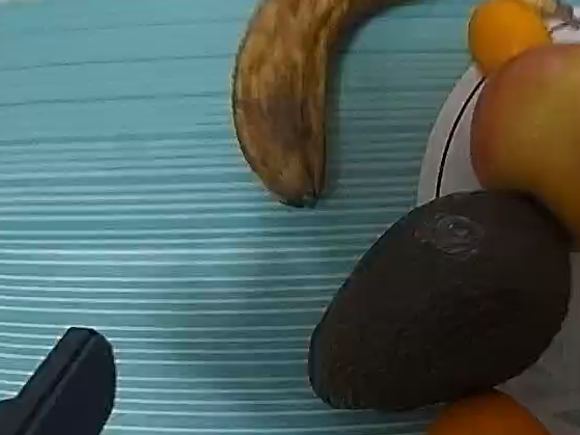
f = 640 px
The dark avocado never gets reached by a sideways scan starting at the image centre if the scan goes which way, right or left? Left
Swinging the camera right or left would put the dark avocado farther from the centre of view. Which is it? Left
